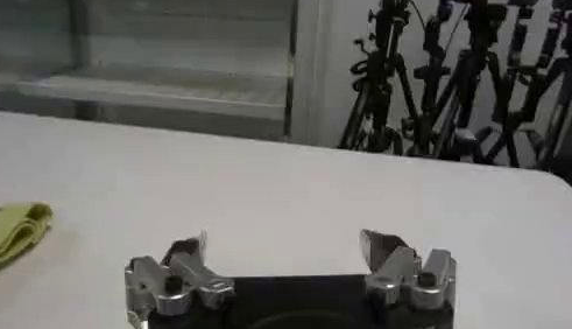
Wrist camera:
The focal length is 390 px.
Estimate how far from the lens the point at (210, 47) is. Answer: 1439 millimeters
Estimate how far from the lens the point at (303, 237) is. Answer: 409 millimeters
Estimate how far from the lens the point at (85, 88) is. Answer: 1220 millimeters
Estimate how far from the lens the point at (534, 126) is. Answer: 1315 millimeters
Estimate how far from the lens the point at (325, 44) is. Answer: 1489 millimeters
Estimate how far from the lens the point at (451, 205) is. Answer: 490 millimeters
